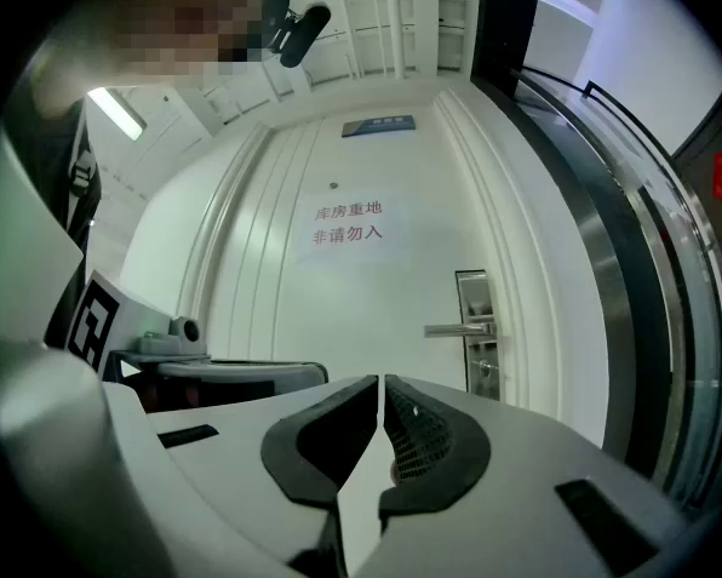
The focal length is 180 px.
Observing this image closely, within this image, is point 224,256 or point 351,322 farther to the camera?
point 224,256

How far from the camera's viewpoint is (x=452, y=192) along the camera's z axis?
399 mm

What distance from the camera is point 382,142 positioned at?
503mm

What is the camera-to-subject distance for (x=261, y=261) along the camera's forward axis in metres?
0.45

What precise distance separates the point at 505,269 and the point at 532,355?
0.557ft

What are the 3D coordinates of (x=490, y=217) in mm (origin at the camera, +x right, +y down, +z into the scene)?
(278, -156, 327)

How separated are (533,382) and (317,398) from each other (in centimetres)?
37.9

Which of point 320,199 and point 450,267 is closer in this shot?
point 450,267

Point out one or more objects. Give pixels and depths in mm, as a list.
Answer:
- lock plate (476,331): 296 mm

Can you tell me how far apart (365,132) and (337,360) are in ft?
2.36

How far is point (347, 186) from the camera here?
468 millimetres

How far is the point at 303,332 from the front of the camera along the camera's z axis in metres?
0.38

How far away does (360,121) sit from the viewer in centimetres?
55.8

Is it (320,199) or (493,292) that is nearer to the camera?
(493,292)

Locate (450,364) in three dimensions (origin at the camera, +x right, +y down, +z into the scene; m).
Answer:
(0.166, 0.143, 0.307)

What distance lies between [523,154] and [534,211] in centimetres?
25.4

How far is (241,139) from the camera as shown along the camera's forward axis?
63.6cm

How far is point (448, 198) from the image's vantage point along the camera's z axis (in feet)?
1.30
